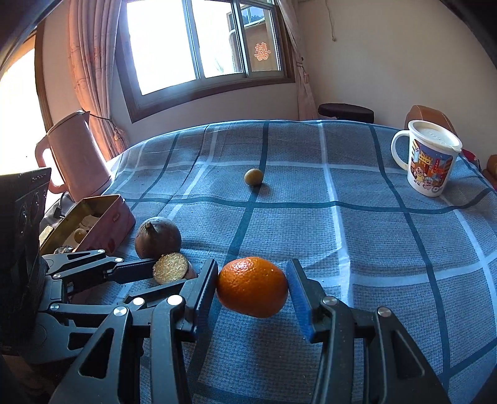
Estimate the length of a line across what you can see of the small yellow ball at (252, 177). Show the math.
Real size ≈ 2.7 cm
Opposite edges: (244, 177), (263, 177)
Size in pixels = 263 - 244 = 19 px
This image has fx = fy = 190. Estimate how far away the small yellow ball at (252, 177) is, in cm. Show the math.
Depth = focal length · real size / size in pixels = 190 · 2.7 / 19 = 27.0 cm
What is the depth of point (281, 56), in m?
1.590
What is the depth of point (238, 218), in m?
0.225
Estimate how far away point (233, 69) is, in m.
1.377
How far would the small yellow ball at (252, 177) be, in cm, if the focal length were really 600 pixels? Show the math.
Depth = focal length · real size / size in pixels = 600 · 2.7 / 19 = 85.3 cm
